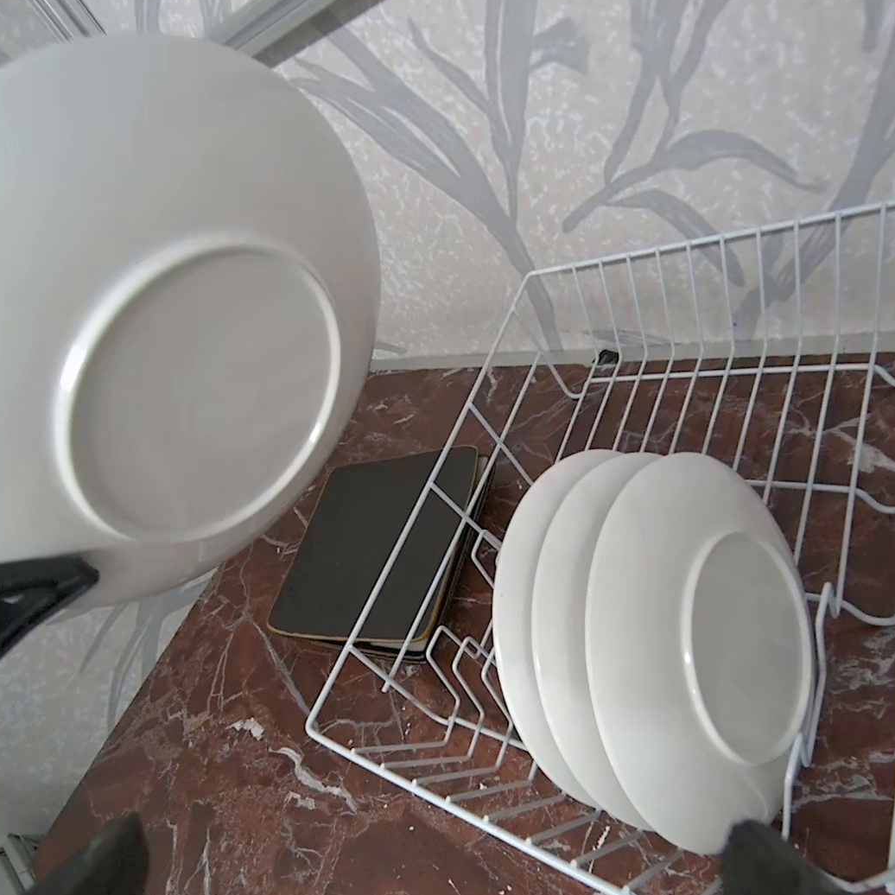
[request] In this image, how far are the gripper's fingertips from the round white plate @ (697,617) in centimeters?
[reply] 22.8 cm
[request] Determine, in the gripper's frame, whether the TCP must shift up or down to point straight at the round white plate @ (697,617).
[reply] down
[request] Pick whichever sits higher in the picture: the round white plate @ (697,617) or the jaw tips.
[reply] the round white plate @ (697,617)
